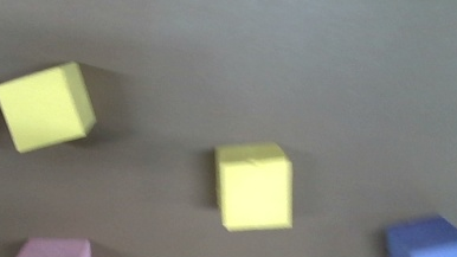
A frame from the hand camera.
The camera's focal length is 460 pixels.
<question>Does the small matte yellow foam cube at (45, 105) have a width smaller than 200 mm?
Options: No | Yes</question>
<answer>Yes</answer>
<question>Move the small matte yellow foam cube at (45, 105), not the camera: which way, horizontally, gets it centred in the image?
Options: left | right</question>
<answer>right</answer>
